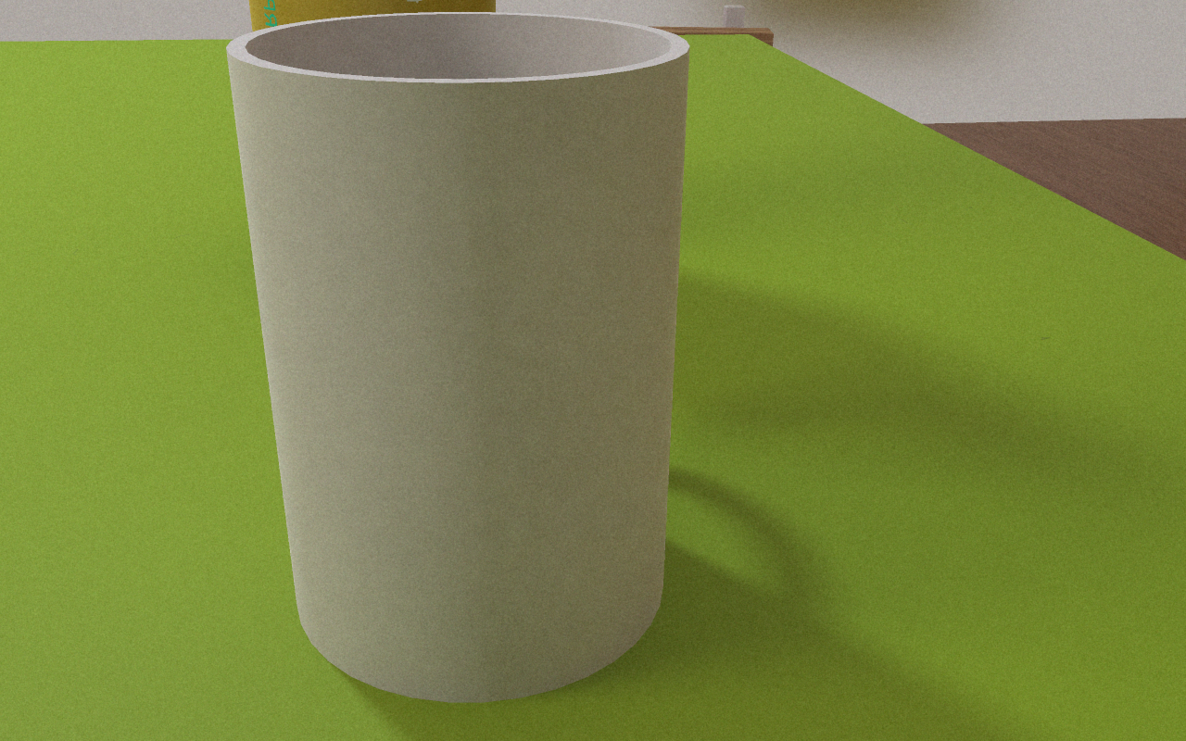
Looking at this photo, what's the depth of point (611, 626)? Give it in inches. Digits only.
8.2
How far away does point (285, 557) sit from the point where this was shot? Give it in inches. Digits only.
9.6
Checking: how far is the mug at (468, 334) from my camera right now? Give it in inches. Digits only.
6.7
